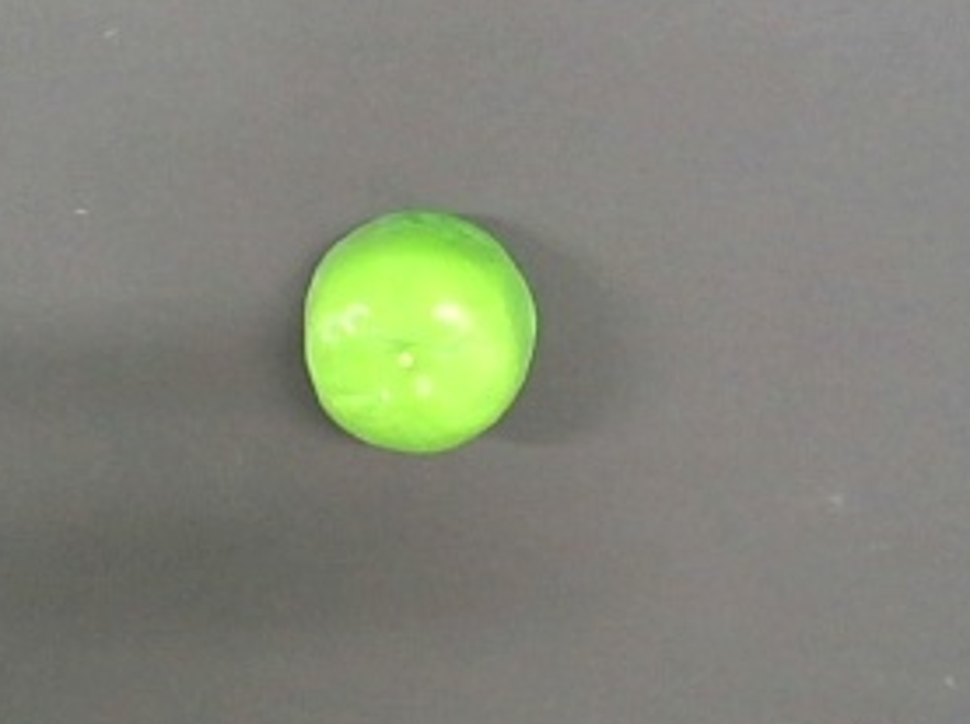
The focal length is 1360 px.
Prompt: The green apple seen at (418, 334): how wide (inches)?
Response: 2.9

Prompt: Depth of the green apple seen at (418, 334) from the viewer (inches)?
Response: 16.3

